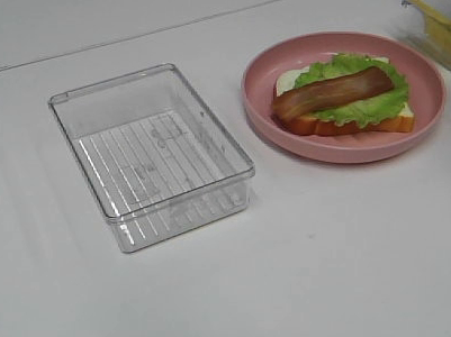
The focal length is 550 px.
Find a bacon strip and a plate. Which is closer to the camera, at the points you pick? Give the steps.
Bacon strip: at (335, 92), depth ~ 55.3 cm
Plate: at (296, 53), depth ~ 63.6 cm
Comparison: 55.3 < 63.6
Closer: bacon strip
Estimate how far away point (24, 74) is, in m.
0.658
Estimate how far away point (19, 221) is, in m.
0.500
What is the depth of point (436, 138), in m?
0.560
